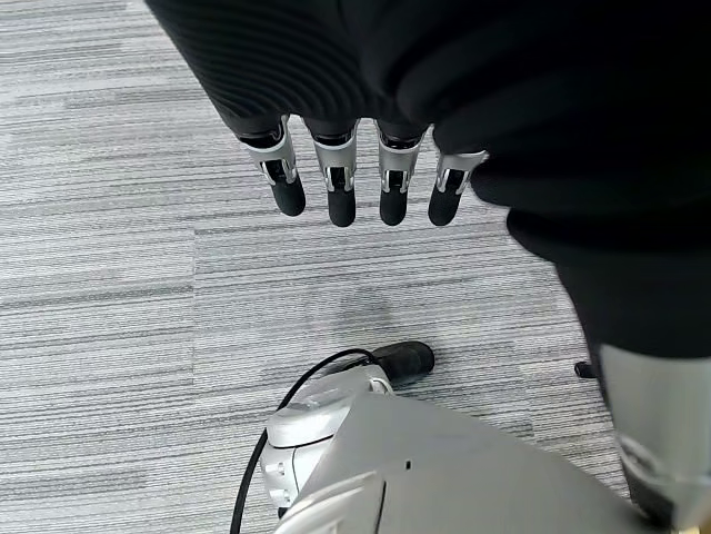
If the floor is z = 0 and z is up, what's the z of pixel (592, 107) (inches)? 22.6 inches
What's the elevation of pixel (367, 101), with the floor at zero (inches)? 21.4 inches
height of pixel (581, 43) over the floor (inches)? 22.8 inches
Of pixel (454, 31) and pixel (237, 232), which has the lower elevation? Pixel (237, 232)
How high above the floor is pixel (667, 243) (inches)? 22.3 inches
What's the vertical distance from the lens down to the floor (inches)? 24.2 inches
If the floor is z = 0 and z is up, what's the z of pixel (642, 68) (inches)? 22.8 inches
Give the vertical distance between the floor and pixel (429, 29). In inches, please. 22.6 inches
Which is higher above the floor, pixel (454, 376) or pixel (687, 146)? Pixel (687, 146)
